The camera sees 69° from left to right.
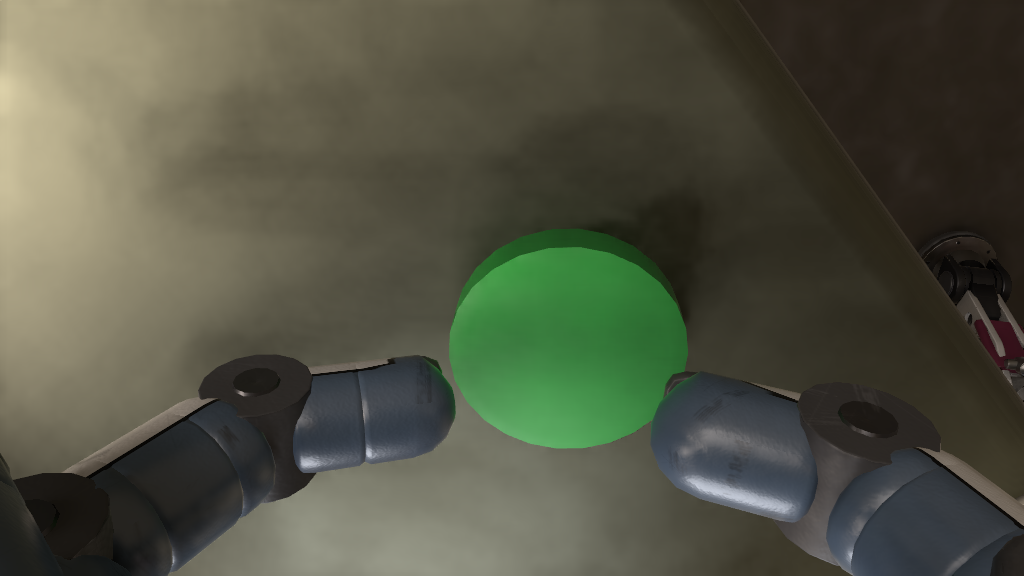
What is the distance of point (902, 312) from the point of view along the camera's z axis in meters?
0.138

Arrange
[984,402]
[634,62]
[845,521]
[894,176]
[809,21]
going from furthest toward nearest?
[894,176], [809,21], [984,402], [634,62], [845,521]

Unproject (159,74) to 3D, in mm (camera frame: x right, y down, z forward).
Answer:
(-59, -36, 125)

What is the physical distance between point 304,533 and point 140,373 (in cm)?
5.2

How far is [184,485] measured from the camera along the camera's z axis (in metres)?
0.092

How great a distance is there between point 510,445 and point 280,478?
0.196 feet

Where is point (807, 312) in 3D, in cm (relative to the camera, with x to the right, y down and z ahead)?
(5.5, 0.5, 13.9)

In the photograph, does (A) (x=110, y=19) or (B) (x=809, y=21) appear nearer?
(A) (x=110, y=19)

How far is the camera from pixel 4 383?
157mm

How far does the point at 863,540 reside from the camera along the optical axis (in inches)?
3.79

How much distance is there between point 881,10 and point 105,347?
87.3cm

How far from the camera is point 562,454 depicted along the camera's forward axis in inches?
6.22

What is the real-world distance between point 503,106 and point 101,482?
0.080 m

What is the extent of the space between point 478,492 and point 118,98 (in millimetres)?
105

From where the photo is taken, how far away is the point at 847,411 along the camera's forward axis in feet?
0.352

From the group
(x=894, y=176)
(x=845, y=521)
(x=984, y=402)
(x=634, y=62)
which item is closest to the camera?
(x=845, y=521)

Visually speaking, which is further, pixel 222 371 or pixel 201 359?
pixel 201 359

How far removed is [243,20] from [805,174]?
0.097 m

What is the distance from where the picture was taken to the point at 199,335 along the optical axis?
0.149 meters

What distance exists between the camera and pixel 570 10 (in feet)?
0.382

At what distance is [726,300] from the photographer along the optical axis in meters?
0.139

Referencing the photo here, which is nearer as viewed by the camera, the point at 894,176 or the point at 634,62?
the point at 634,62

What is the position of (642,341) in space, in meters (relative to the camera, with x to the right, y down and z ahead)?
(0.024, 0.010, 0.133)
